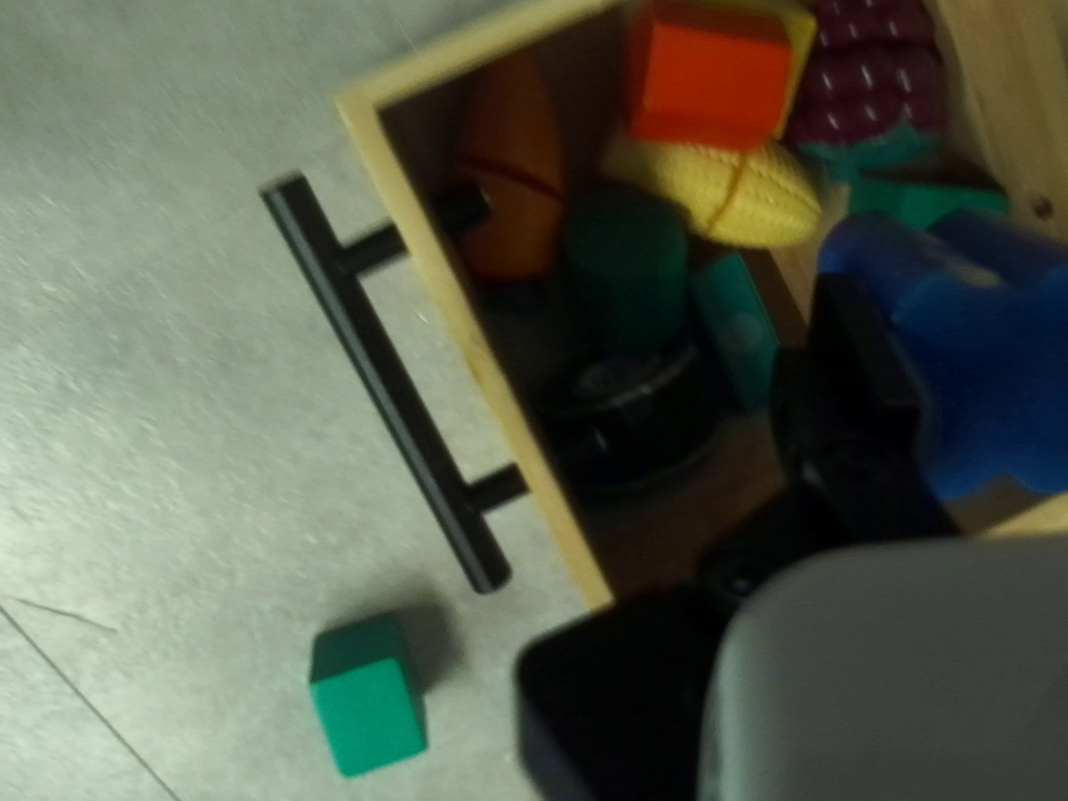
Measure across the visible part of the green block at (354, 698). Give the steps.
True size: about 3.4 cm
Edge pixels: (317, 711), (414, 679)
Size in the image = sqrt((414 - 317)^2 + (711 - 679)^2) = 102 px
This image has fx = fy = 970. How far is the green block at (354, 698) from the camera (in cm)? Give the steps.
Distance = focal length * true size / size in the image = 970 * 3.4 / 102 = 32.3 cm
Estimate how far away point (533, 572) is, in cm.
37.0
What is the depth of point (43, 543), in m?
0.332
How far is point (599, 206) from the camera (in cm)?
31.3
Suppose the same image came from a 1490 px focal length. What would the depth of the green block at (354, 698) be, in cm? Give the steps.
Distance = focal length * true size / size in the image = 1490 * 3.4 / 102 = 49.7 cm
